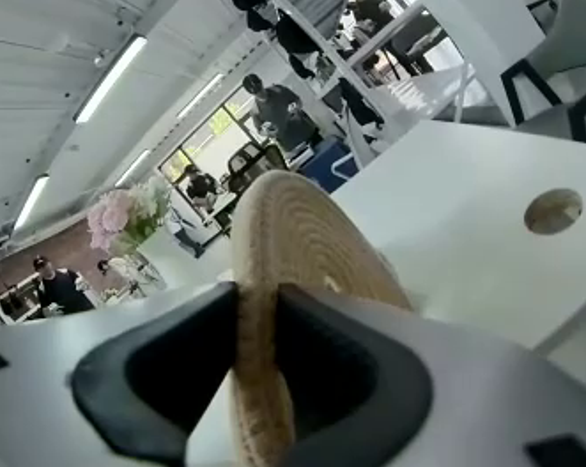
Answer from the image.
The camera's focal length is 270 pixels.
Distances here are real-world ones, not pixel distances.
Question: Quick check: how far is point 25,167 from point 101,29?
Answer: 7.3 feet

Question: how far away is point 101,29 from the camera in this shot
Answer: 5.2 feet

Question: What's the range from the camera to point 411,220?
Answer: 1.3 feet

